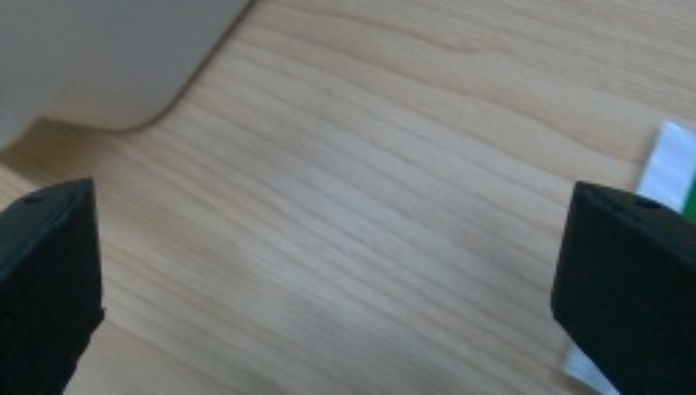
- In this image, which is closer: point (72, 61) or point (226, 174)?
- I'd say point (72, 61).
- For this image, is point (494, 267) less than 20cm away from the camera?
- yes
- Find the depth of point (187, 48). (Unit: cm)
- Roughly 16.5cm from the viewpoint.
